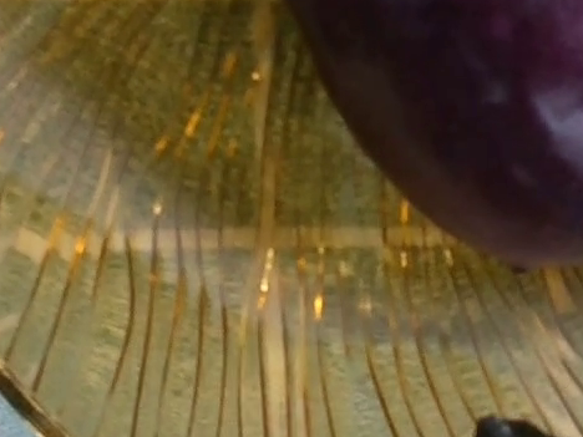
proximity winner the spot at pixel (523,430) vs the spot at pixel (409,269) ... the spot at pixel (523,430)
the spot at pixel (411,272) distance from lens ... 18.7 centimetres
3D dist the spot at pixel (411,272) to the spot at pixel (374,288) ... 0.7 centimetres
distance camera to the spot at pixel (374,288) ... 18.6 centimetres
camera depth of the spot at pixel (77,87) ... 17.5 centimetres
lens-to-spot at pixel (267,260) distance ... 18.4 centimetres
Euclidean distance the spot at pixel (77,87) to the spot at pixel (409,269) ... 6.1 centimetres
